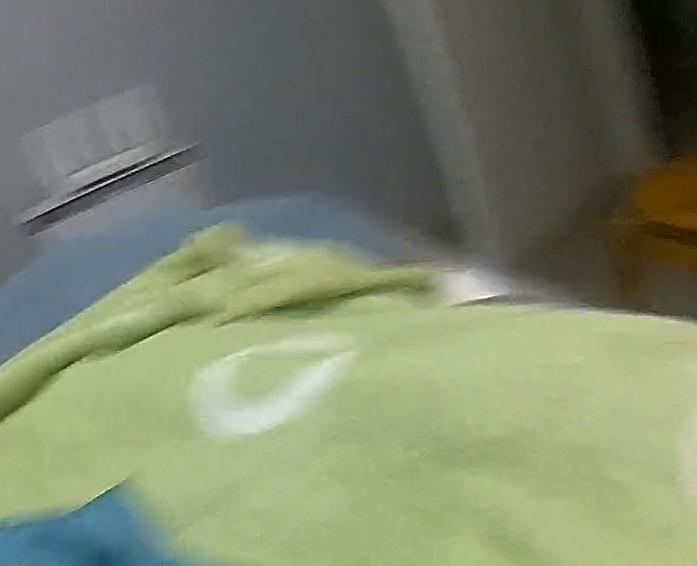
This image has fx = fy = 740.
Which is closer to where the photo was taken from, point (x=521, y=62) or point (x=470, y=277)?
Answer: point (x=470, y=277)
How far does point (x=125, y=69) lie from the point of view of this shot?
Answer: 190.7cm
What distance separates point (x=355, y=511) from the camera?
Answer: 39.5cm
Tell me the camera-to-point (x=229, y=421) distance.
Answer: 47.1cm
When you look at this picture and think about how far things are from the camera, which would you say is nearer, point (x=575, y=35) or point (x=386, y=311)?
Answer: point (x=386, y=311)
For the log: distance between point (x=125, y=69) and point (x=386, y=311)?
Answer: 155.4cm
